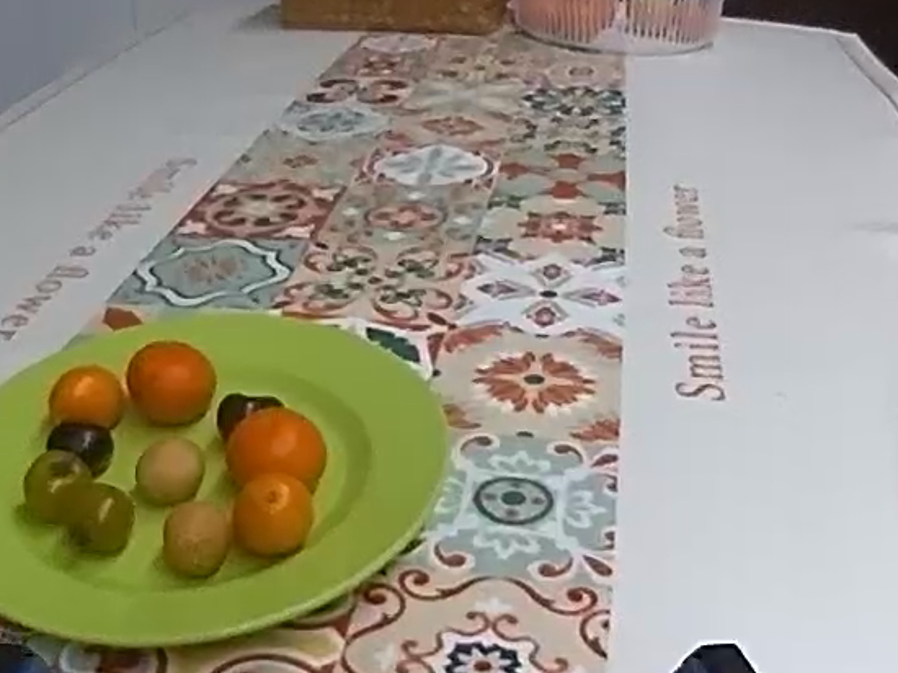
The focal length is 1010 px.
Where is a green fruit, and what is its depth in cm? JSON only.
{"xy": [43, 489], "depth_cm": 38.6}
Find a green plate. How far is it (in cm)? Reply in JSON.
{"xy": [379, 422], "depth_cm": 43.1}
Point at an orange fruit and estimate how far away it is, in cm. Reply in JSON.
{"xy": [280, 443], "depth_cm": 39.0}
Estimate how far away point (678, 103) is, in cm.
84.8
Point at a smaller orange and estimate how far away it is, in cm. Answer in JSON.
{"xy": [88, 392], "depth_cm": 43.2}
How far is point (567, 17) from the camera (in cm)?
102.1
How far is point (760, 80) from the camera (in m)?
0.908
